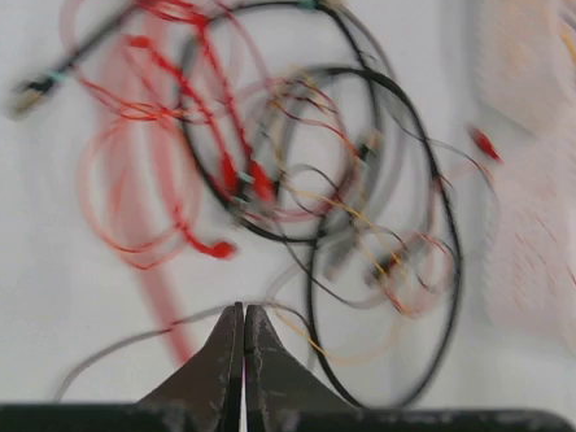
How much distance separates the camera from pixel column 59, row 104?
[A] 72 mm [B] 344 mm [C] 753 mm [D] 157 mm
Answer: [B]
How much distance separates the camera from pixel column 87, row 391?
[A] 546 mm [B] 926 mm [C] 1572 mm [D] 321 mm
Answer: [D]
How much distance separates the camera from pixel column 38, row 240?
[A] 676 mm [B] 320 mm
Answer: [B]
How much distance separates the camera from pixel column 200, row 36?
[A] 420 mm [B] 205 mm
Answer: [A]
